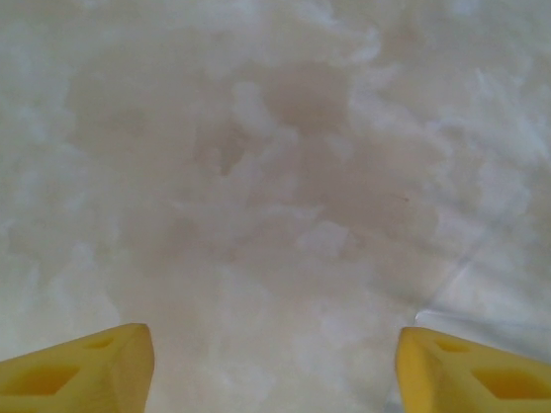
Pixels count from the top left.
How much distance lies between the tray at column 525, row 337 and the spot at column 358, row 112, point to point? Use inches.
4.7 inches

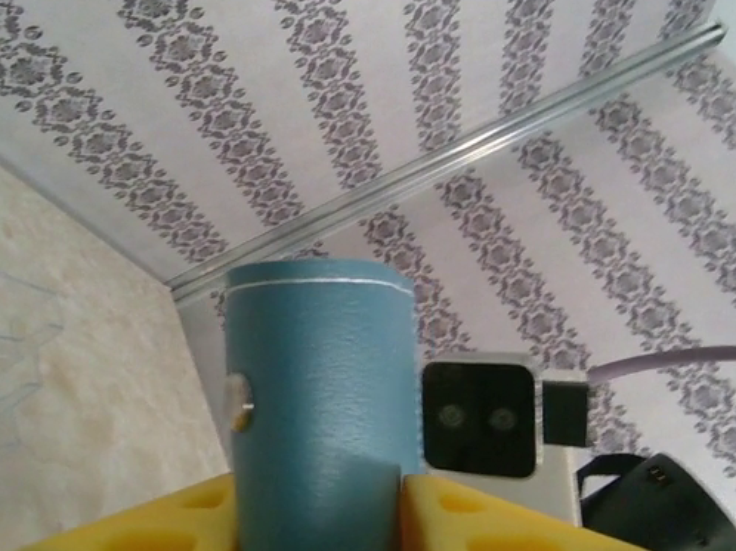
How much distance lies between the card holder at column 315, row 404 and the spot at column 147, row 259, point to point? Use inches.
32.7 inches

